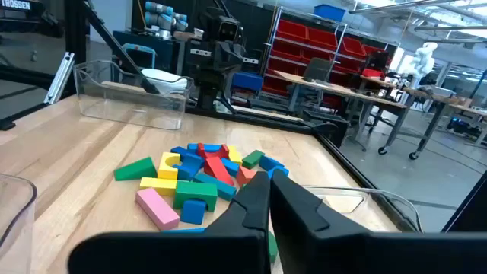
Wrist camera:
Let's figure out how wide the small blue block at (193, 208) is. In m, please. I'd estimate 0.030 metres.
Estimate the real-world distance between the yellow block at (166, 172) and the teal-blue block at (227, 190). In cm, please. About 10.0 centimetres, straight-line.
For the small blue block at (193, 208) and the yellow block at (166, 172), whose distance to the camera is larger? I think the yellow block.
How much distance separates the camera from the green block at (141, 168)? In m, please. About 0.393 metres.
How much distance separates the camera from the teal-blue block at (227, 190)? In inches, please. About 15.6 inches.
